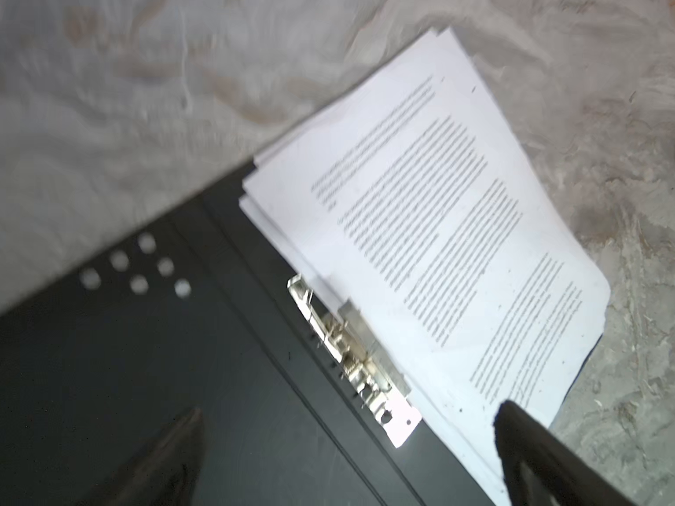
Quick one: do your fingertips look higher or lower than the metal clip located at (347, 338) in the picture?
lower
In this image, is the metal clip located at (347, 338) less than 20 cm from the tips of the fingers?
yes
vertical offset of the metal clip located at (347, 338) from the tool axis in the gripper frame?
down 5.2 cm
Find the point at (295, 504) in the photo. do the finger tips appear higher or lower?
higher
